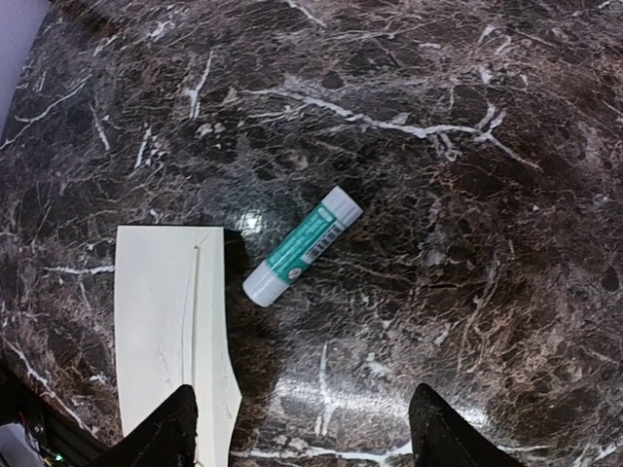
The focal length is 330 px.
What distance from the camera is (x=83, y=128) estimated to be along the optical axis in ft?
1.039

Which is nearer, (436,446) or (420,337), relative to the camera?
(436,446)

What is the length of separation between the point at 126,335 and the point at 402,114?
289 mm

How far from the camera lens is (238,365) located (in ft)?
0.760

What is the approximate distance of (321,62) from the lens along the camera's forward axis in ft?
0.767

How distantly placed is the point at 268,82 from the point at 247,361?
215 mm

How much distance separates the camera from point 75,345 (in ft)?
0.955

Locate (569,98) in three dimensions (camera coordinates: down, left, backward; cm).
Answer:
(-9.9, -19.5, -17.5)

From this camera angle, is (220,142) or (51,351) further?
(51,351)

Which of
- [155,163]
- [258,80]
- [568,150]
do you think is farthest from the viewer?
[155,163]

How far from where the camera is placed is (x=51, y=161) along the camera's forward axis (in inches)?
13.16

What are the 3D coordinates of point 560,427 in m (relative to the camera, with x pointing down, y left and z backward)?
(0.135, -0.180, -0.157)

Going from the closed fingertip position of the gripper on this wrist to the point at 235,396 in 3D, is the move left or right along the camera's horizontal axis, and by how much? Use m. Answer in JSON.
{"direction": "left", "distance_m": 0.043}

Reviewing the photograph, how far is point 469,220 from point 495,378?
0.347ft

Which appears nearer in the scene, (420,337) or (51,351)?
(420,337)

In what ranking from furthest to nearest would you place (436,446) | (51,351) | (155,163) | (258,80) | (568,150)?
(51,351) > (155,163) > (258,80) > (568,150) > (436,446)

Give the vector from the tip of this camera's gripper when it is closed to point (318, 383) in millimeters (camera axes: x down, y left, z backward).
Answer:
(51, -11, -119)

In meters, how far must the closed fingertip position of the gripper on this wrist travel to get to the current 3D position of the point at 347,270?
0.128

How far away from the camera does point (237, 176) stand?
0.245m

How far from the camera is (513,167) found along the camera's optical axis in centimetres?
18.7

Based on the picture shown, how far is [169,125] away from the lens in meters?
0.272

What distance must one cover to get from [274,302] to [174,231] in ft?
0.330

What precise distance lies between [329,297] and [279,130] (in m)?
0.125

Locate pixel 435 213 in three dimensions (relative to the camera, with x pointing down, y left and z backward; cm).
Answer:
(-1.3, -8.5, -20.1)

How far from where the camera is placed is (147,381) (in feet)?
0.822

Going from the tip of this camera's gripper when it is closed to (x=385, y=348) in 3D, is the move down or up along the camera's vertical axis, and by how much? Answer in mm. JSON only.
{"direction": "down", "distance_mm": 22}

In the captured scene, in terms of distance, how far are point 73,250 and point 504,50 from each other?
0.440 metres
